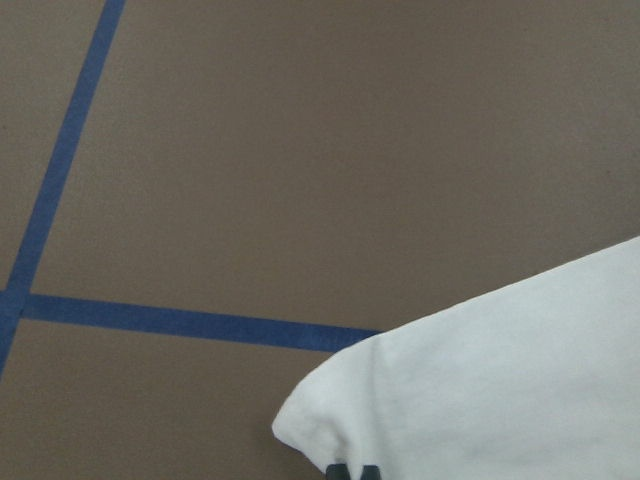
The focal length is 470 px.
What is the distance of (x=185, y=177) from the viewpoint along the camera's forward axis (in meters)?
0.201

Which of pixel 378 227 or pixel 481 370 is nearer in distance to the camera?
pixel 481 370

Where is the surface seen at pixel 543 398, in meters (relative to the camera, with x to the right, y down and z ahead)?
(0.078, 0.055, 0.162)

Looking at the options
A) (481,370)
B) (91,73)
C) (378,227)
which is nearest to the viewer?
(481,370)

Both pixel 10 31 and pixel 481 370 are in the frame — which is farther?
pixel 10 31

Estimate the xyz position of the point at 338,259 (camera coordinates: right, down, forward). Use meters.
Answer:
(0.007, 0.007, 0.187)

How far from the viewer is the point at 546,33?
0.733 ft

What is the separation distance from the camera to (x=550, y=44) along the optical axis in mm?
221

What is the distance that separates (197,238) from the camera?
0.192 meters

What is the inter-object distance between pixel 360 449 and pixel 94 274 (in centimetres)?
12.3

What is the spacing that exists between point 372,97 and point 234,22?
0.080 metres

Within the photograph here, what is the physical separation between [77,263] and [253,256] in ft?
0.235

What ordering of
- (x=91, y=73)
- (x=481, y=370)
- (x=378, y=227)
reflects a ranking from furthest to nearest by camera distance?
(x=91, y=73) > (x=378, y=227) > (x=481, y=370)

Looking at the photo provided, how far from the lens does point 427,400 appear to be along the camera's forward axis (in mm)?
164

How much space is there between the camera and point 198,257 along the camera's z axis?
0.620 feet

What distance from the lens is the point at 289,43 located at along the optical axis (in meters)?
0.224

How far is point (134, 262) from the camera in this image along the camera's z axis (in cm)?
18.9

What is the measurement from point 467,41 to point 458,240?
10.2 cm

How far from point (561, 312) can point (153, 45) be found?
21.6 cm

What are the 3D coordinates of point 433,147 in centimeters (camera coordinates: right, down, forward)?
(4.9, -4.2, 20.4)

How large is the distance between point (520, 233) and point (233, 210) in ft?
0.389

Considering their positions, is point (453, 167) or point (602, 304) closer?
point (602, 304)

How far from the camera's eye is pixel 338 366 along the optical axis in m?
0.167
